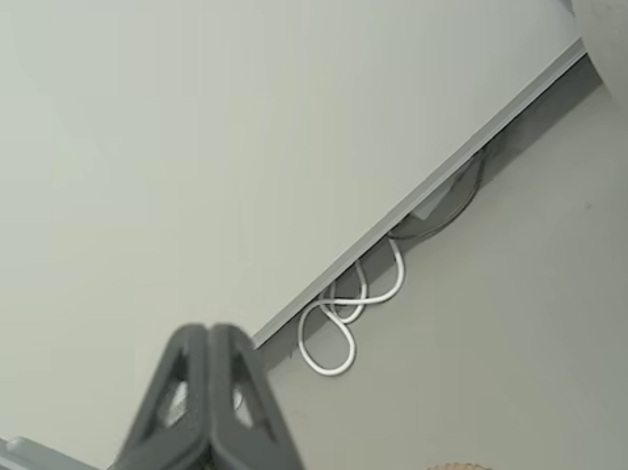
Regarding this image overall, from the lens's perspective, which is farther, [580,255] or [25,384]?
[25,384]

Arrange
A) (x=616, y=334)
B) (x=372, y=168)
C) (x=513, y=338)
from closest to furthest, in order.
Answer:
(x=616, y=334)
(x=513, y=338)
(x=372, y=168)

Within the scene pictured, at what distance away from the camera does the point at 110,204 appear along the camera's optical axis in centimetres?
76.6

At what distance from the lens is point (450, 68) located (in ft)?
2.51

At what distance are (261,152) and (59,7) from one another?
0.875 ft

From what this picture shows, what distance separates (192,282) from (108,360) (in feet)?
0.61

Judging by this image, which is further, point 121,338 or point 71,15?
point 121,338

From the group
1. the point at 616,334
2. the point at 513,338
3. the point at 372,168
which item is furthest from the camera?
the point at 372,168

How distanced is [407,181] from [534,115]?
0.646 ft

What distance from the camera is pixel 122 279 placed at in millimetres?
823

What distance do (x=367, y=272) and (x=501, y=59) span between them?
329 mm

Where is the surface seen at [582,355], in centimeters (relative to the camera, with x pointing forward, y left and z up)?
(63.9, -25.2, -11.6)

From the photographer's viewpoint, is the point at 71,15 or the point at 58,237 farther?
the point at 58,237

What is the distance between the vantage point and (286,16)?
0.70m

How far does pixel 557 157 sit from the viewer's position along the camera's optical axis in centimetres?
81.6

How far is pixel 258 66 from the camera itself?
0.72 metres

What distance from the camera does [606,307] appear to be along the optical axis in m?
0.65

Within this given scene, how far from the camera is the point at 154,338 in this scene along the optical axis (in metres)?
0.88

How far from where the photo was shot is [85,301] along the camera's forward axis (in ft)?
2.72

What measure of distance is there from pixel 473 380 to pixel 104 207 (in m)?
0.47

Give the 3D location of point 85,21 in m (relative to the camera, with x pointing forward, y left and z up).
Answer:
(0.656, 0.233, 0.219)

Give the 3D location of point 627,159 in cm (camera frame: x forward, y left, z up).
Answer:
(74.1, -32.6, 7.7)

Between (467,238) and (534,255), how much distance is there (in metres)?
0.11
